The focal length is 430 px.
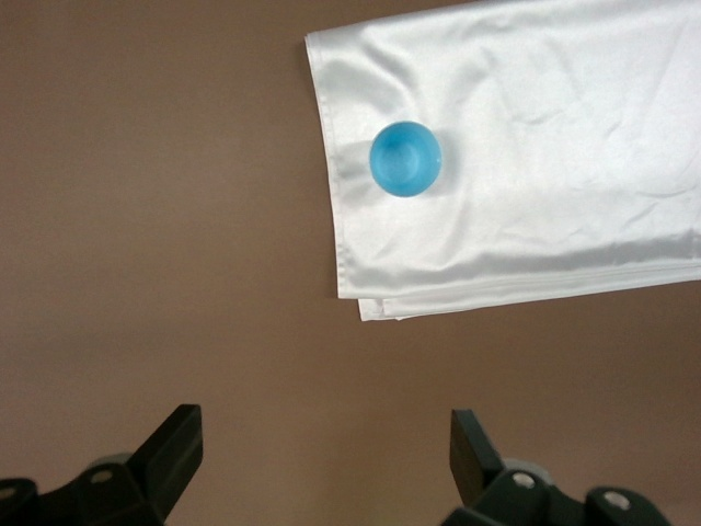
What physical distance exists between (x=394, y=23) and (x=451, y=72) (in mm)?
85

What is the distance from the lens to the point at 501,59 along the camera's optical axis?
48.5cm

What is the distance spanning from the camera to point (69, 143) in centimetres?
52.5

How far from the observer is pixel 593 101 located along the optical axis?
0.49 metres

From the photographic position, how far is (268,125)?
51.2 centimetres

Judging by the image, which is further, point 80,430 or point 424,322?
point 80,430

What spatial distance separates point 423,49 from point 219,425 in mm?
553

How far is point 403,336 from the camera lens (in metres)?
0.56

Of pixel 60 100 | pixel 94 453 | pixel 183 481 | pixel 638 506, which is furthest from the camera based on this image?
pixel 94 453

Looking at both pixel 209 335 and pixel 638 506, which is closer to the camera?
pixel 638 506

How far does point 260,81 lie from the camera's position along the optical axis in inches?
19.78

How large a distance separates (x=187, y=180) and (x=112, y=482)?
0.48 metres

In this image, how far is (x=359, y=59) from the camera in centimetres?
48.1

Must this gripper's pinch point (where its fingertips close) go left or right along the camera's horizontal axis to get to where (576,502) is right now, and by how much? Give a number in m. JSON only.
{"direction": "right", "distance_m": 0.066}

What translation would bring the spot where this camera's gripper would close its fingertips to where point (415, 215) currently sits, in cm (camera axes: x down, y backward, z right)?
(-12.7, -35.8, 8.6)

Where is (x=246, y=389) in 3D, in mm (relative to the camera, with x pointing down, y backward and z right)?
(167, -580, -147)

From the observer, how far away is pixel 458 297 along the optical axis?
1.765 feet

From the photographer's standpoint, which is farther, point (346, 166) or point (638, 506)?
point (346, 166)

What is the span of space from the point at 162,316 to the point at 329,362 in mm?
231

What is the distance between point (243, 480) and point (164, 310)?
270 mm

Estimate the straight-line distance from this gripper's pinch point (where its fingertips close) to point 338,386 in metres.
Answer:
0.42

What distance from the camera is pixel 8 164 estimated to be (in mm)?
533

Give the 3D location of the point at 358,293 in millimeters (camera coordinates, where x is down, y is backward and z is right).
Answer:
(32, -537, 6)

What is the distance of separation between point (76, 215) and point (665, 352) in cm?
78.3

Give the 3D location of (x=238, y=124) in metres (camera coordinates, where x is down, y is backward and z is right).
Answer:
(-0.174, -0.513, -0.140)

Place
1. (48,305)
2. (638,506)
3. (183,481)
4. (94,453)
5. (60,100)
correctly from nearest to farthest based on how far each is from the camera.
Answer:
(638,506) < (183,481) < (60,100) < (48,305) < (94,453)

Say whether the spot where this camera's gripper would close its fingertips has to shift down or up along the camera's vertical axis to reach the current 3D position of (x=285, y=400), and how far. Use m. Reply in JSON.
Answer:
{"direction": "down", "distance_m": 0.120}
